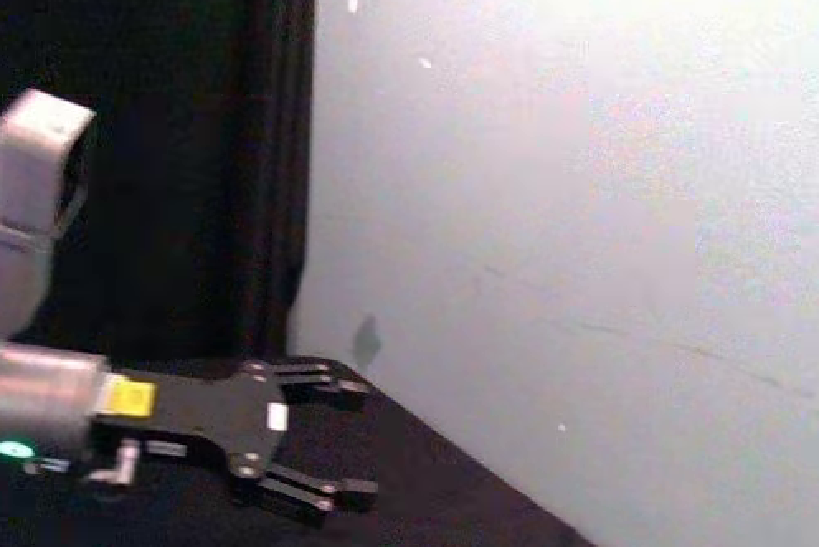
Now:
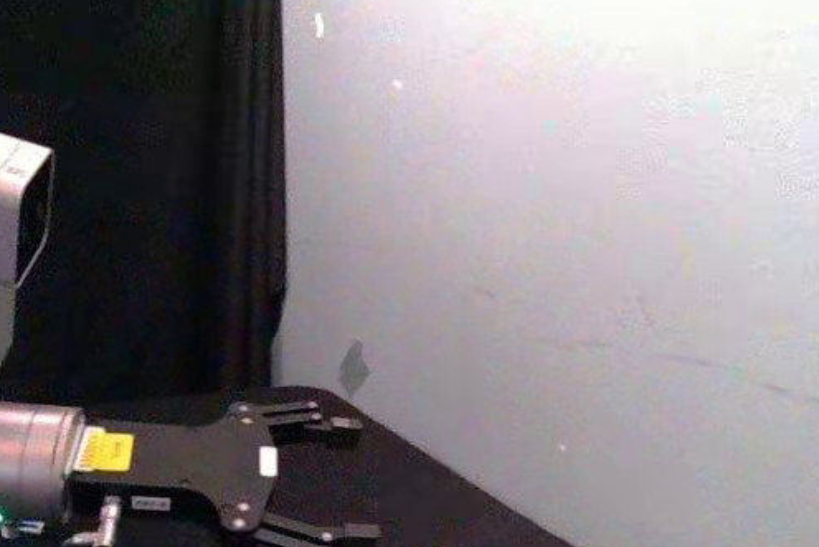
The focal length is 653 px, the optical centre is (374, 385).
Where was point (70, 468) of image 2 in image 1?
[93, 410]
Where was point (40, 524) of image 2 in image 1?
[65, 463]
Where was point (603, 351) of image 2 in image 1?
[606, 336]
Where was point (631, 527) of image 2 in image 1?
[622, 508]
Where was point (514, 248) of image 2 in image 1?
[528, 232]
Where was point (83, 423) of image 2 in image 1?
[107, 371]
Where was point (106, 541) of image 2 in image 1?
[122, 479]
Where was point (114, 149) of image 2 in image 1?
[145, 114]
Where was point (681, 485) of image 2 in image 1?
[671, 469]
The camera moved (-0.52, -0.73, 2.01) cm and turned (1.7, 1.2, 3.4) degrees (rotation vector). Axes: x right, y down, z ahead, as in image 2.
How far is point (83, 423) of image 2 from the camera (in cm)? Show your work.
In image 1: (107, 371)
Lens distortion: small
Corrected for the turn = (107, 371) rotated by (-1.7, -1.2, -3.4) degrees = (91, 407)
Parallax in y = 407 - 423 = -16 px
Pixels from centre = 407 - 385 = 22 px
Depth = (focal length · move down - pixels from centre · move ahead) / parallax = (653 · (-0.73) - 22 · 2.01) / (-16) = (-476.69 - 44.22) / (-16) = -520.91 / (-16) = 32.6 cm
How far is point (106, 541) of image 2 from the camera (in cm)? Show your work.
In image 1: (122, 479)
Lens distortion: small
Corrected for the turn = (122, 479) rotated by (-1.7, -1.2, -3.4) degrees = (112, 515)
Parallax in y = 515 - 541 = -26 px
Pixels from centre = 515 - 385 = 130 px
Depth = (focal length · move down - pixels from centre · move ahead) / parallax = (653 · (-0.73) - 130 · 2.01) / (-26) = (-476.69 - 261.3) / (-26) = -737.99 / (-26) = 28.4 cm
